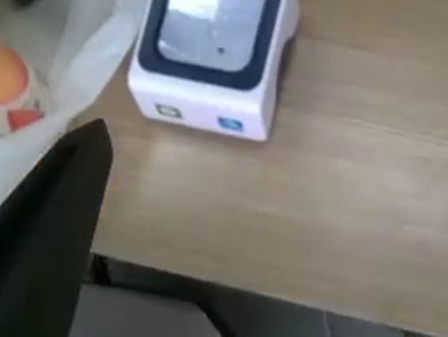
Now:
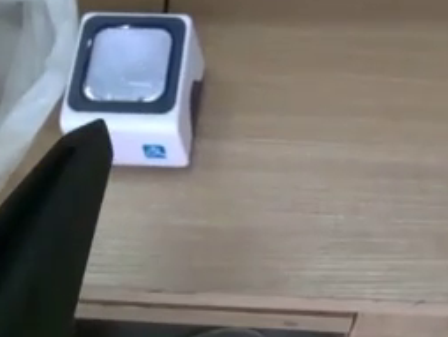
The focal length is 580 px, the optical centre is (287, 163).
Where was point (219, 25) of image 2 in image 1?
out of view
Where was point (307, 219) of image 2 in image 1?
[390, 227]
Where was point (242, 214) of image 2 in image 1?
[318, 209]
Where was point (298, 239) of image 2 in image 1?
[377, 248]
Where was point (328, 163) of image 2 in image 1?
[426, 161]
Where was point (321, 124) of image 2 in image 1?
[426, 110]
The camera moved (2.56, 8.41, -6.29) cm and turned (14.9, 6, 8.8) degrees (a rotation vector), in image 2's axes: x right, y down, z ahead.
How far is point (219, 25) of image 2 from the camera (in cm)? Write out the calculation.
Same point in image 1: out of view, so can't triangulate
Depth by eye: about 49.5 cm
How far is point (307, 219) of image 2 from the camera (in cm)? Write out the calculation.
Same point in image 1: (390, 227)
Lens distortion: small
With the camera's turn undone = (390, 227) rotated by (-14.9, -6, -8.8) degrees = (353, 372)
Disparity in y = 372 - 219 = 153 px
Pixels from centre = 372 - 163 = 209 px
Depth = (focal length * move down - pixels from centre * move ahead) / disparity = (580 * 8.41 - 209 * (-6.29)) / 153 = (4877.8 - (-1314.61)) / 153 = 6192.41 / 153 = 40.5 cm
